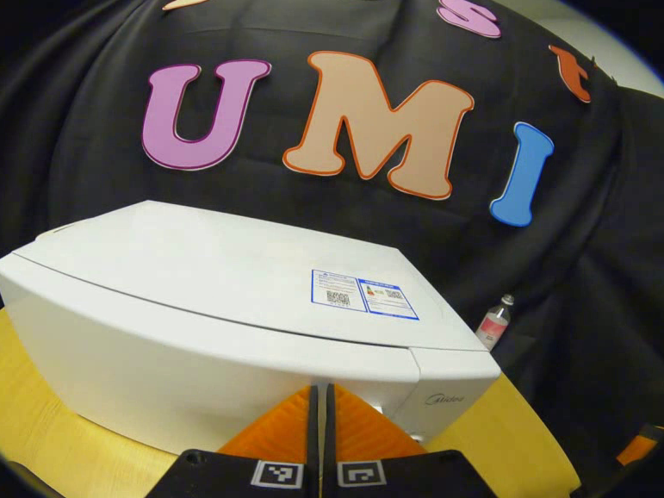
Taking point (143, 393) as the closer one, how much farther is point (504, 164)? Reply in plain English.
Around 0.414 m, I think.
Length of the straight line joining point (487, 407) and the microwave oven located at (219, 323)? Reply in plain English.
0.518 m
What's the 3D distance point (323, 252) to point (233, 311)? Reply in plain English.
Roughly 0.154 m in a straight line.
